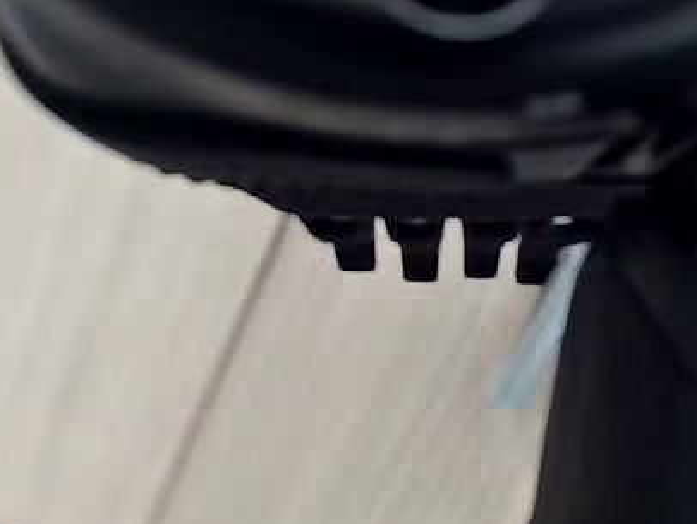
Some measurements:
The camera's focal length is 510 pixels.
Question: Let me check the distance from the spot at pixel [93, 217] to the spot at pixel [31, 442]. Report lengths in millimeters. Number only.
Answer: 336

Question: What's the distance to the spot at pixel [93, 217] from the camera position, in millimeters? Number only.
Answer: 611

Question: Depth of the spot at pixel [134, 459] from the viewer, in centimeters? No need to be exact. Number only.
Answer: 70

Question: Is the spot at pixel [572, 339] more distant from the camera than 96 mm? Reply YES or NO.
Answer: NO.

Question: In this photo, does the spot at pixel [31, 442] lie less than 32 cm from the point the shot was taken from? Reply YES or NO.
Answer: NO.

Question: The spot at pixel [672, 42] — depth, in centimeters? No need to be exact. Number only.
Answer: 4

